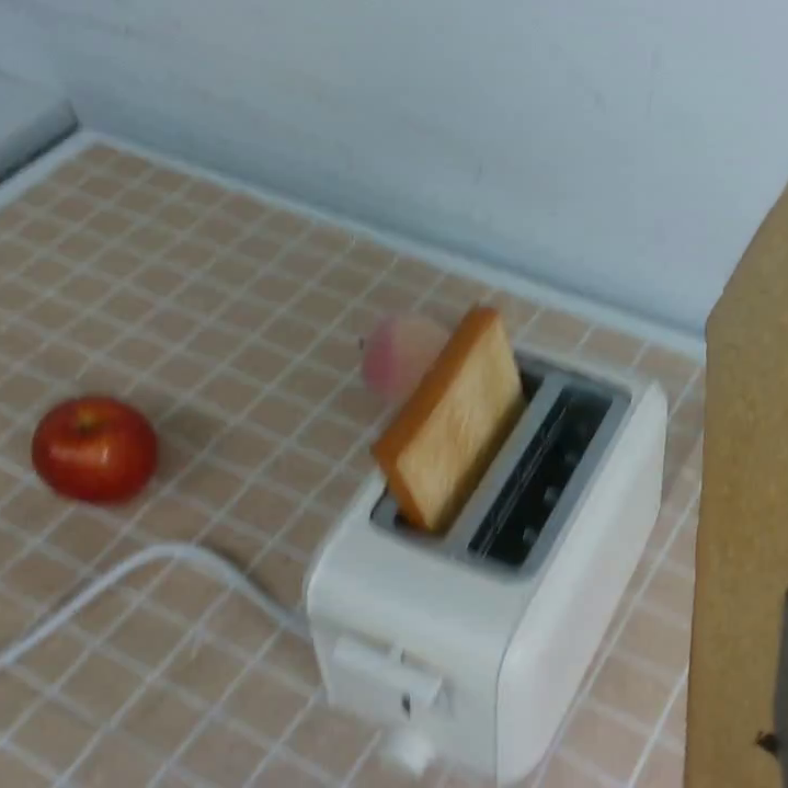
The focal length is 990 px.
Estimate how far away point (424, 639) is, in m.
0.464
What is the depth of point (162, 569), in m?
0.681
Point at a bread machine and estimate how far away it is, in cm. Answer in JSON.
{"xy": [491, 592], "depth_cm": 46.8}
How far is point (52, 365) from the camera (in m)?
0.817
